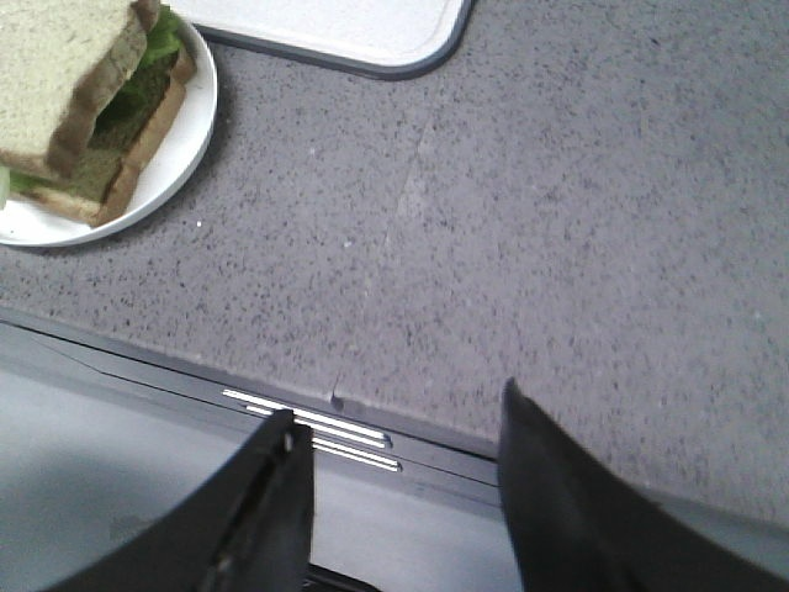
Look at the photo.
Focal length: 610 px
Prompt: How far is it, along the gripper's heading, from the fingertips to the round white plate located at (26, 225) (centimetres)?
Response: 24.5 centimetres

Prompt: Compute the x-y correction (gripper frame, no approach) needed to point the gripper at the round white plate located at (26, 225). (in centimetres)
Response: 21.6 centimetres left, 2.3 centimetres down

